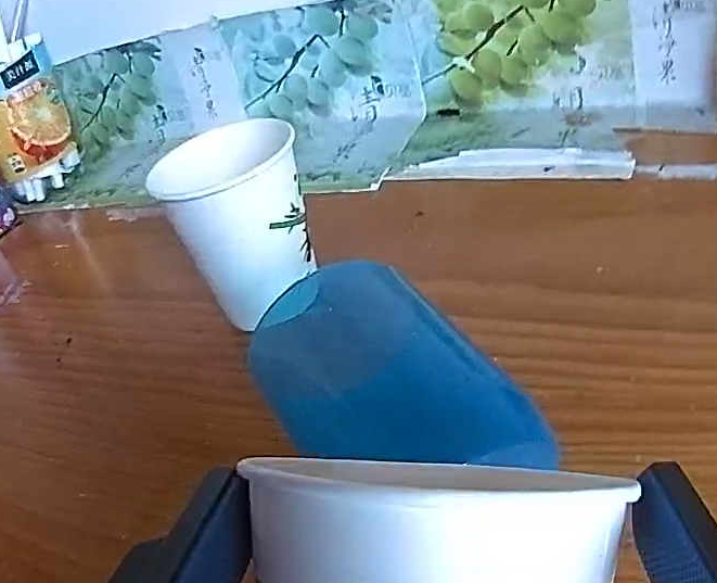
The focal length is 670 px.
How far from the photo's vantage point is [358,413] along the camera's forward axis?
7.62 inches

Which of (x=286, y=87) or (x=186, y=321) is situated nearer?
(x=186, y=321)

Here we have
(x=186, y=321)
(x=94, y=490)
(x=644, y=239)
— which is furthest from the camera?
(x=186, y=321)

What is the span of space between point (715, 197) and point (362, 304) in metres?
0.217

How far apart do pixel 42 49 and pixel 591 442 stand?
53.2 centimetres

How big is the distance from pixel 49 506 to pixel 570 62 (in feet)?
1.325

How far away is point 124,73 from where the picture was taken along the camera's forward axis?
21.77 inches

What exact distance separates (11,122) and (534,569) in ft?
1.836

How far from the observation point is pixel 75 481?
0.275 metres

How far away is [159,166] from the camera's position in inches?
12.15

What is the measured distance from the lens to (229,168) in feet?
1.051

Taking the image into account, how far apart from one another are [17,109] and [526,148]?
1.356ft

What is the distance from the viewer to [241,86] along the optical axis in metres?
0.523

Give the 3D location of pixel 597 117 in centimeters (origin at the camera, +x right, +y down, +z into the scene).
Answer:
(15.7, -11.7, 41.6)

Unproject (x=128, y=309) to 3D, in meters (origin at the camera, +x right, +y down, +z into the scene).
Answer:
(-0.134, 0.010, 0.375)

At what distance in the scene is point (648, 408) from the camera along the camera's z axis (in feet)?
0.745

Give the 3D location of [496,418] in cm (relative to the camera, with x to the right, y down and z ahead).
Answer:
(3.7, 3.5, 17.9)

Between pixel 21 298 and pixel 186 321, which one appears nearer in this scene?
pixel 186 321

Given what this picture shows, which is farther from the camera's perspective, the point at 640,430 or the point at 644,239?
the point at 644,239

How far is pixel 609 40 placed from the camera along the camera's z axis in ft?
1.300

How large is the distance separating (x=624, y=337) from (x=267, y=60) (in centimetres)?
36.0

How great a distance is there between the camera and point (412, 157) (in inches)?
16.84

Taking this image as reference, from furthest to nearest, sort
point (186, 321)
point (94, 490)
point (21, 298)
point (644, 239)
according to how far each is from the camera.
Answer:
point (21, 298) → point (186, 321) → point (644, 239) → point (94, 490)
